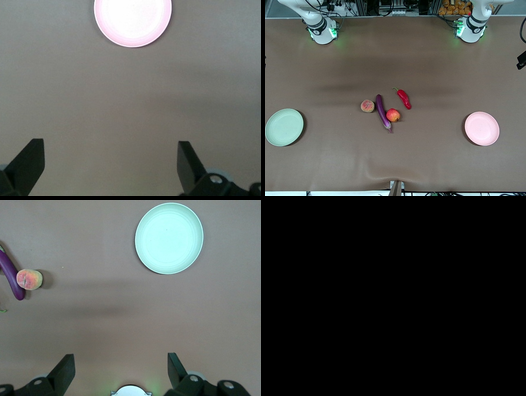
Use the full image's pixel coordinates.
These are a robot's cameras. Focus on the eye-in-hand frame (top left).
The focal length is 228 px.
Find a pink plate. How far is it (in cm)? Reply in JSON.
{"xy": [133, 7], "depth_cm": 59.4}
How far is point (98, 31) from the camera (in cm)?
61.6
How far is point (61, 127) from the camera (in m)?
0.662
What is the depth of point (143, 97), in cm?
63.9
